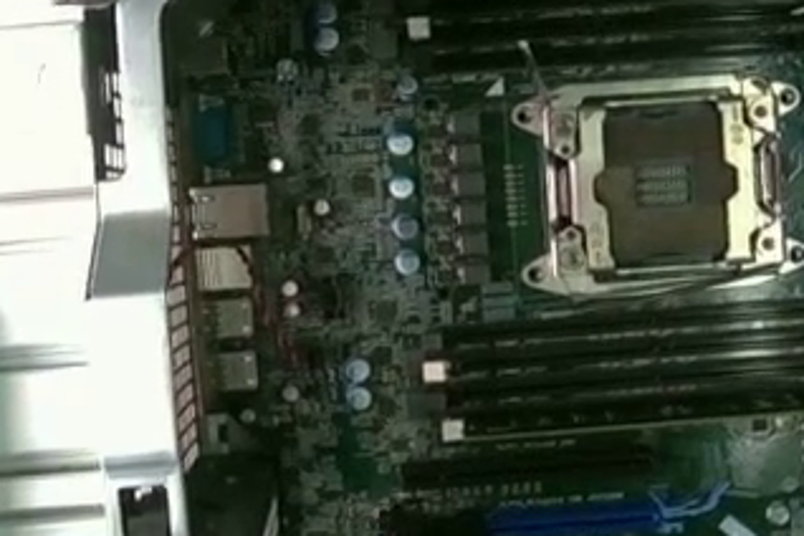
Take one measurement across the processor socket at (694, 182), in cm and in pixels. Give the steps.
True size: about 8.2 cm
Opposite edges: (546, 192), (776, 177)
Size in pixels = sqrt((776 - 546)^2 + (192 - 177)^2) = 230 px
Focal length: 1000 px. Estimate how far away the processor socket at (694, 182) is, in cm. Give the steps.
Distance = focal length * true size / size in pixels = 1000 * 8.2 / 230 = 35.7 cm
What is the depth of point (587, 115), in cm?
34.8
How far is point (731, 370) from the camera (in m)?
0.352
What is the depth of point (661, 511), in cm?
35.1
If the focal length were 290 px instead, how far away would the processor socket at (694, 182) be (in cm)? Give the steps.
Distance = focal length * true size / size in pixels = 290 * 8.2 / 230 = 10.3 cm
